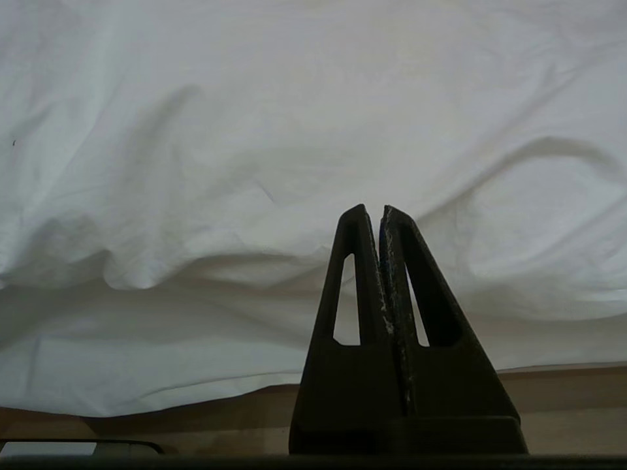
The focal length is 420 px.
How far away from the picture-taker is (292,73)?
0.872 ft

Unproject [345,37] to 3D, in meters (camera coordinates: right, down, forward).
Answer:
(0.023, -0.136, 0.291)

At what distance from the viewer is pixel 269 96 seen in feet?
0.849

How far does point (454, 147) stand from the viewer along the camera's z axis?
10.26 inches

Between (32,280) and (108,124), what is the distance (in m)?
0.115

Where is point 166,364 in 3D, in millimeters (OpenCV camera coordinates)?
(-151, 134, 449)

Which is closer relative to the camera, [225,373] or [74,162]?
[74,162]

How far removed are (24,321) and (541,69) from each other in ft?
1.659

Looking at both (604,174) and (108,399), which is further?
(108,399)

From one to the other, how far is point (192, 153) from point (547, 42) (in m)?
0.269

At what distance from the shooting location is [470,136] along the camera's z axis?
0.864ft

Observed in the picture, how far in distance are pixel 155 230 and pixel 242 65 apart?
115 mm

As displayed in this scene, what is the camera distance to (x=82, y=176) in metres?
0.257

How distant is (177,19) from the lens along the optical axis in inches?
11.71

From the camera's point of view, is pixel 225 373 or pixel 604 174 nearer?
pixel 604 174

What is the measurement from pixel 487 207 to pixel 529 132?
5.2cm

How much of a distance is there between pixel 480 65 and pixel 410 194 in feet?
0.382

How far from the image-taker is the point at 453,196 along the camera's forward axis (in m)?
0.250

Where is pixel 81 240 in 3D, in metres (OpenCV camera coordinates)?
(-0.138, 0.003, 0.264)

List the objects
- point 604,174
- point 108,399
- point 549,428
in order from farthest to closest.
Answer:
point 549,428 > point 108,399 > point 604,174

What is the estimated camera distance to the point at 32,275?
0.926 feet

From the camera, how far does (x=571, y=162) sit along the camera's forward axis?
0.253m

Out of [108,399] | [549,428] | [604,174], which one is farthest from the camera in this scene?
[549,428]
